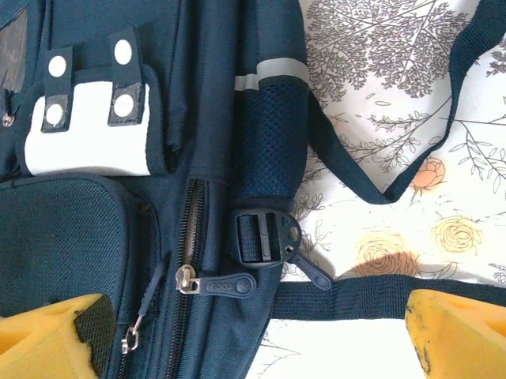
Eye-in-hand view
Q1. Suppose the frame were flipped horizontally; would the buckle at (266, 234) then be rightward of the wide dark strap at (378, 296)?
A1. Yes.

Q2. Counting the buckle at (266, 234) and the wide dark strap at (378, 296), how many lie further right in the image than the wide dark strap at (378, 296): one or none?
A2. None.

Q3. If you stood where the camera is, facing the same way, which way, right or left, would you turn your head to look straight at the bag at (160, 120)?
A3. Left.

Q4. If you crop this photo a little at a time from the top edge, which of the buckle at (266, 234) or the wide dark strap at (378, 296) gets cut off first?
A4. The buckle.

